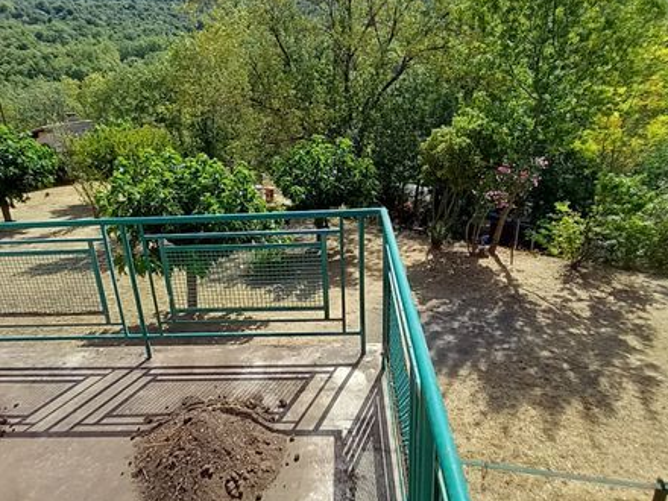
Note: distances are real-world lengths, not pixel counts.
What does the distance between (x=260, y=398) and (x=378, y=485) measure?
1.09 metres

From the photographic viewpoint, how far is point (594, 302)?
798 centimetres

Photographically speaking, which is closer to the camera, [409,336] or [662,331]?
[409,336]

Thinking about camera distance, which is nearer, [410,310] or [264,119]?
[410,310]

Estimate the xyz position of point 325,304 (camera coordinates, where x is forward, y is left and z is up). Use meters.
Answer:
(3.98, 0.09, -0.46)

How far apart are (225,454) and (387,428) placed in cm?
105

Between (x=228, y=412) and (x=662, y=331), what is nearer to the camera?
(x=228, y=412)

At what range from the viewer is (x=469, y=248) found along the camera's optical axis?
32.6 feet

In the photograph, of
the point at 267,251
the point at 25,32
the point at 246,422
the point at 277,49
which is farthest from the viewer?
the point at 25,32

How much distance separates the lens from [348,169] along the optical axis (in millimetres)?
8269

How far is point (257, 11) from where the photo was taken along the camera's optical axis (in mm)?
11257

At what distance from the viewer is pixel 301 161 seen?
8.19 m

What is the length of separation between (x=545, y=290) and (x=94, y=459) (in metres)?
7.54

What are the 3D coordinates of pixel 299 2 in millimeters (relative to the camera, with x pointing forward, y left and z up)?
(11313, 872, 6016)

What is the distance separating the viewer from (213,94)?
1175cm

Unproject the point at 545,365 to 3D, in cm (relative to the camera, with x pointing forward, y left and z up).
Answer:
(618, -268, -147)

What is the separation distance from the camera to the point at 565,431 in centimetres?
502

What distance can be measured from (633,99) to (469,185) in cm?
382

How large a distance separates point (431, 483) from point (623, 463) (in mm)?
4115

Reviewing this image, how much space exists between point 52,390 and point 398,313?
2790 millimetres

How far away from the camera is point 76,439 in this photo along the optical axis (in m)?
3.00

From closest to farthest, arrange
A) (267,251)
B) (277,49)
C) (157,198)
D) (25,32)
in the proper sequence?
(267,251)
(157,198)
(277,49)
(25,32)

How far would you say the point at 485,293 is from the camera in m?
8.14
